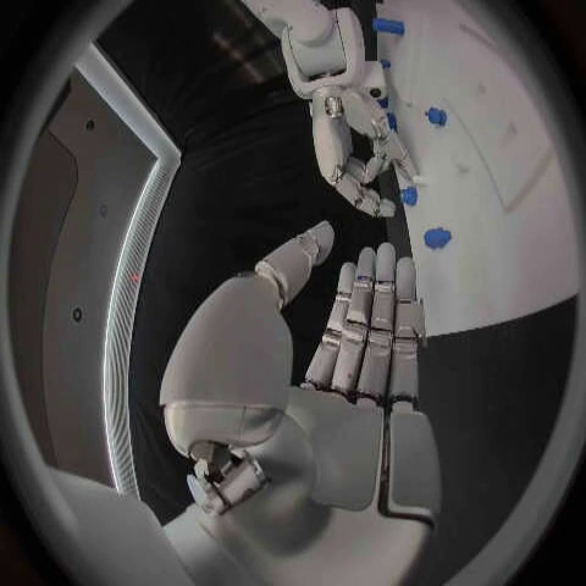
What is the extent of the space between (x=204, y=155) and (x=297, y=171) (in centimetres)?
100.3

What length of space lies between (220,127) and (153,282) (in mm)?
1216

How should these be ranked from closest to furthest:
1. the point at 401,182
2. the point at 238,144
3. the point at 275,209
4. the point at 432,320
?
the point at 432,320, the point at 401,182, the point at 275,209, the point at 238,144

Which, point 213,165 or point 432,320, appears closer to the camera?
point 432,320

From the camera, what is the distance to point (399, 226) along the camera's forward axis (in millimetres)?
289

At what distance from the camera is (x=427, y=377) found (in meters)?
0.167

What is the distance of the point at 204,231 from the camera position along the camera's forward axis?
2.985ft

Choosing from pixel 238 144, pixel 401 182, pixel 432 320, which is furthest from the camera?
pixel 238 144

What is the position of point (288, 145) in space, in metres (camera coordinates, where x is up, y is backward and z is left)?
(0.728, -0.874, 0.045)

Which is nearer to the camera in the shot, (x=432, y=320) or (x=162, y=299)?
(x=432, y=320)

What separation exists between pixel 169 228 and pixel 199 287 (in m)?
0.659

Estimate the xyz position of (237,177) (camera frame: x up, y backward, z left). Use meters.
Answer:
(0.596, -0.934, 0.378)

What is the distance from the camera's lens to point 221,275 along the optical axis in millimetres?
797

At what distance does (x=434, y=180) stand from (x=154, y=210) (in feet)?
5.878

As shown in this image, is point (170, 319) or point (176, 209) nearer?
point (170, 319)

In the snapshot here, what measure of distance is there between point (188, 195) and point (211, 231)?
513 mm

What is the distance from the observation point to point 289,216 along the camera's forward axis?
0.756 metres

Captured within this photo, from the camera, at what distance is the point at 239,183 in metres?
0.912

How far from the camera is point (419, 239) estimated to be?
0.192 meters

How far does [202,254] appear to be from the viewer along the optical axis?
87.1 cm

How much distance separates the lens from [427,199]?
15.8 cm

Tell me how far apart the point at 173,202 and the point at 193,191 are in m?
0.270

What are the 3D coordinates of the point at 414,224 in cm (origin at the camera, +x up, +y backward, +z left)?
(8.2, -20.3, -17.7)
